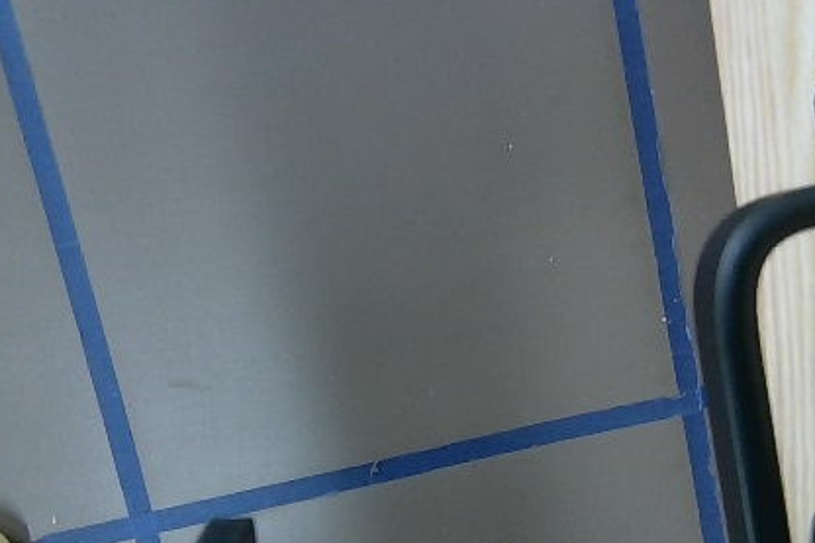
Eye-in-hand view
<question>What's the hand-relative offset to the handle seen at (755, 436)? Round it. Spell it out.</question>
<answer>right three centimetres, up two centimetres, back one centimetre</answer>
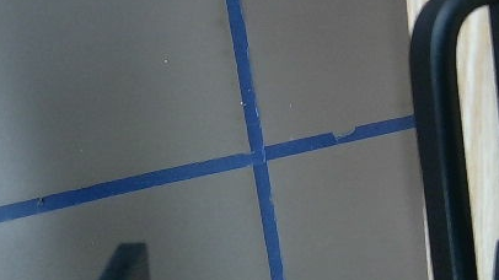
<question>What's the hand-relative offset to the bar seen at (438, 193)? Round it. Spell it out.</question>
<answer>right three centimetres, up two centimetres, back one centimetre</answer>
